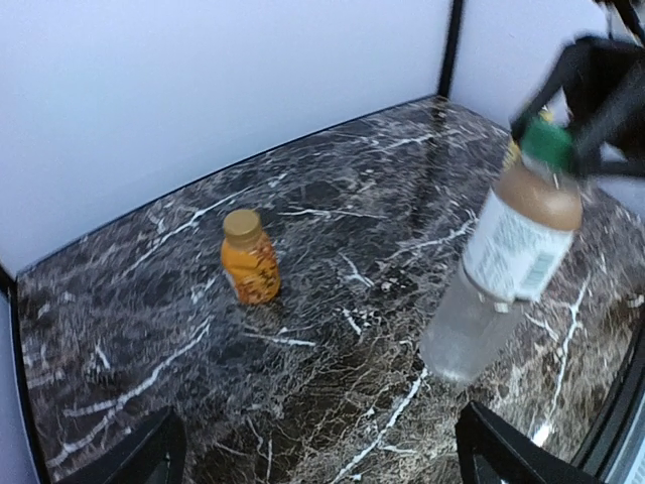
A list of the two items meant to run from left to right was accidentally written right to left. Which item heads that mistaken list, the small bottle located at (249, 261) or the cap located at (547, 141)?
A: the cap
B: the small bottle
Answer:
A
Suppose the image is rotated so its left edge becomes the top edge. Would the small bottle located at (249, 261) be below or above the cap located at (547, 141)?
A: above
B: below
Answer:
A
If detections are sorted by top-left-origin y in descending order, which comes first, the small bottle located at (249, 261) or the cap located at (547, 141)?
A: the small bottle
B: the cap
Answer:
A
